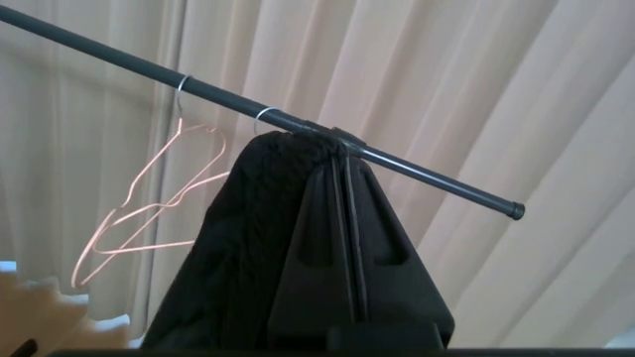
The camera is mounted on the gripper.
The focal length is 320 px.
For this image, determine the depth of pixel (523,45). I need it in centimetres. Answer: 70.1 centimeters
Which is the more distant of pixel (123,61) and pixel (124,103)? Answer: pixel (124,103)
Pixel (381,28) or pixel (66,300): which one is nearer the camera? Answer: pixel (381,28)
Pixel (381,28) is how far from pixel (66,300) (centimetres)? Answer: 157.3 centimeters
